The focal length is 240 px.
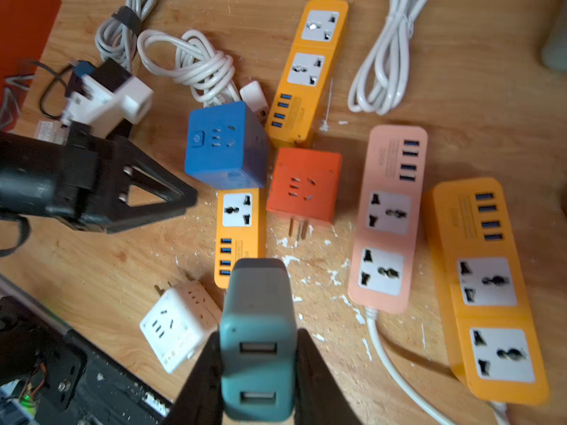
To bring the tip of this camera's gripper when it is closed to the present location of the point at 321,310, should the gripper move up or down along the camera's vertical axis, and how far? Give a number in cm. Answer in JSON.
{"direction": "down", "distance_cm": 4.6}

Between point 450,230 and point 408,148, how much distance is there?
2.99 inches

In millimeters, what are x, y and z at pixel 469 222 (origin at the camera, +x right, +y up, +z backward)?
(153, -8, -215)

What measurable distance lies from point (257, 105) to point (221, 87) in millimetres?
51

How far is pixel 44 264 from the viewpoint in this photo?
33.7 centimetres

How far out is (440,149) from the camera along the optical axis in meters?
0.256

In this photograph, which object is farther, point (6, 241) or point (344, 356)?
point (6, 241)

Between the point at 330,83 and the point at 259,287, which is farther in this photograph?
the point at 330,83

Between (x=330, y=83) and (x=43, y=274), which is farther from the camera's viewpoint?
(x=43, y=274)

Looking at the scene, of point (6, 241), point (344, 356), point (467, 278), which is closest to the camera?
point (467, 278)

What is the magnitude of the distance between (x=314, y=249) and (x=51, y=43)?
24.03 inches

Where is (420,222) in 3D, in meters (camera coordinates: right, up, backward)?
(0.132, -0.009, -0.250)

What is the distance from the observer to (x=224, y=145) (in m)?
0.202

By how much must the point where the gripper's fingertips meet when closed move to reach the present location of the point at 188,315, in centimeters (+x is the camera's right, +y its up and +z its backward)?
(-8.4, -4.5, -12.8)

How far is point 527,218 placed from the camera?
23.6cm

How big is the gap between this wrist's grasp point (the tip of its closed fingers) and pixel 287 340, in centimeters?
2.5

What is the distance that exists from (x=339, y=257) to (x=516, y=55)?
253 mm

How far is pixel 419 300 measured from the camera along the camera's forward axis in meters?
0.242

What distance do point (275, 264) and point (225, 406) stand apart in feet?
0.166

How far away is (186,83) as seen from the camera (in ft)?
0.987

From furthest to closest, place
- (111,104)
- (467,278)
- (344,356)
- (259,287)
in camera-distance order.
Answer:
(344,356), (467,278), (111,104), (259,287)

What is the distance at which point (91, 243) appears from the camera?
325mm

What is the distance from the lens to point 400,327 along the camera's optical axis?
0.792ft

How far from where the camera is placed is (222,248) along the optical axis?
256 mm

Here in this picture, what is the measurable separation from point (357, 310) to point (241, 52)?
1.093 ft

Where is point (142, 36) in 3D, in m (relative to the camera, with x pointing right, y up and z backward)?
(-0.184, 0.213, -0.286)

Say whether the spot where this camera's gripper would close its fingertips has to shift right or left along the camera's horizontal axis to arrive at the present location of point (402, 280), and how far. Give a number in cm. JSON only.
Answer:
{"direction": "right", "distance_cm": 11.1}
